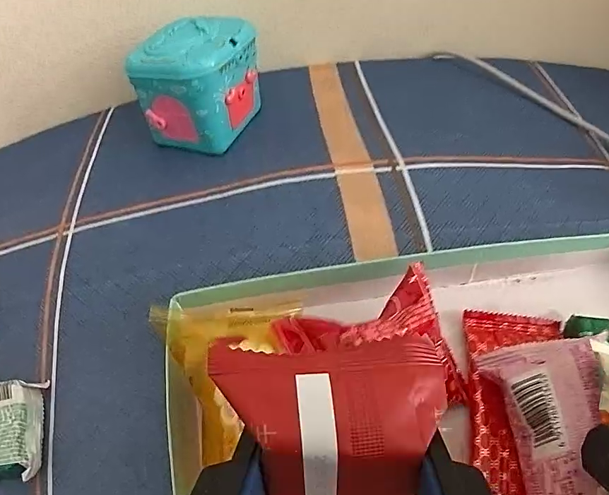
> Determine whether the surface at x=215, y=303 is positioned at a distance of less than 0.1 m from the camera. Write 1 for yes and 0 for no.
0
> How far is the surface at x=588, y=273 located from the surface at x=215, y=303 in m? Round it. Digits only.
0.23
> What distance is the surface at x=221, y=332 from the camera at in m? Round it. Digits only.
0.18
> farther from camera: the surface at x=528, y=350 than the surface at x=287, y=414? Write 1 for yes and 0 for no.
1
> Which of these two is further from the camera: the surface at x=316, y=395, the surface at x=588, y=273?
surface at x=588, y=273
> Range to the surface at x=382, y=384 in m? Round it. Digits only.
0.10
